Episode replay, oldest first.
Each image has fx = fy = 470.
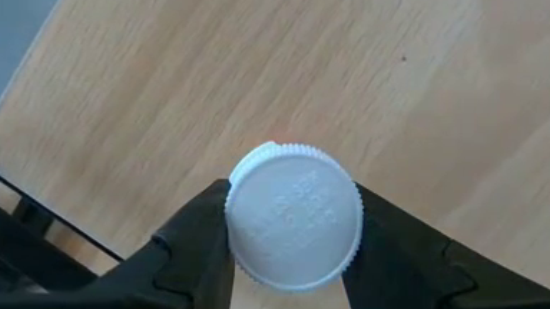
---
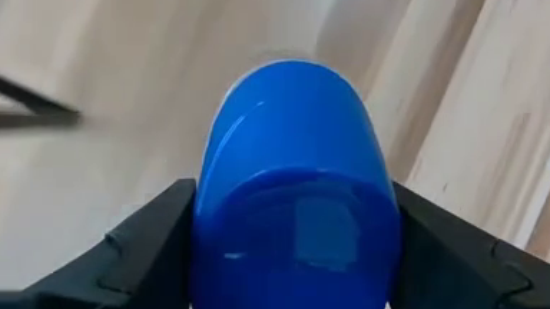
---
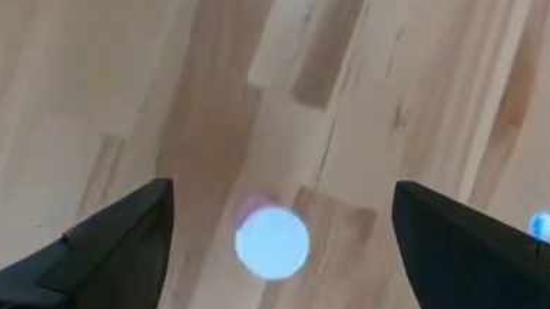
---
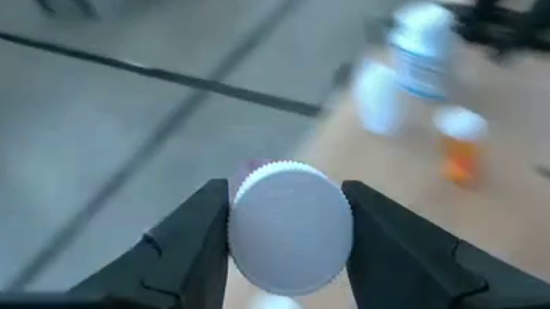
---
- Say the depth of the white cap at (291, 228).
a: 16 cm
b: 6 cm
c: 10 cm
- c
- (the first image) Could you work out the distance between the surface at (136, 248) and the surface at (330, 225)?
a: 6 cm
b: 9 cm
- b
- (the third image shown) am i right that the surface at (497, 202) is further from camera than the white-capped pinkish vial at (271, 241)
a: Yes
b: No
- a
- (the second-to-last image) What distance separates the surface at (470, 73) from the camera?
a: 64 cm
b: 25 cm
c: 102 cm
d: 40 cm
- b
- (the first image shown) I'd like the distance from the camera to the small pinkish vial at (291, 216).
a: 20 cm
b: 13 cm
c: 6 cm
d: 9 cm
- d
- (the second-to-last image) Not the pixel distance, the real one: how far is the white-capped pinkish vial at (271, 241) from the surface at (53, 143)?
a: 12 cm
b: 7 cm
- a
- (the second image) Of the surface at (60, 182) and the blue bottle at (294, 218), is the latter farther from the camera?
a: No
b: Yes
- a
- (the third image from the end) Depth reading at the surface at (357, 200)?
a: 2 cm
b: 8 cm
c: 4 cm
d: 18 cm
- b
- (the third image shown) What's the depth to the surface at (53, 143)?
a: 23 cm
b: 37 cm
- a
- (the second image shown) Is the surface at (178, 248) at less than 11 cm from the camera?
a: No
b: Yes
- b
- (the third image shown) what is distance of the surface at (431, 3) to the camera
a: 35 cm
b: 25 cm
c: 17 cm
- b
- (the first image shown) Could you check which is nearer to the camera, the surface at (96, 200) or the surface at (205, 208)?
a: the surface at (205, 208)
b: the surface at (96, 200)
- a
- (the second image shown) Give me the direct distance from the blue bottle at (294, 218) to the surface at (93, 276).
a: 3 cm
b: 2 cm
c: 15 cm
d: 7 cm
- a
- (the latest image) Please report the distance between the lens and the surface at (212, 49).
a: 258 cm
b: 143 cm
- a
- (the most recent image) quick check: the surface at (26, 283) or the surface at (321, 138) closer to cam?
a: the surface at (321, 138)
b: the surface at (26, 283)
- a
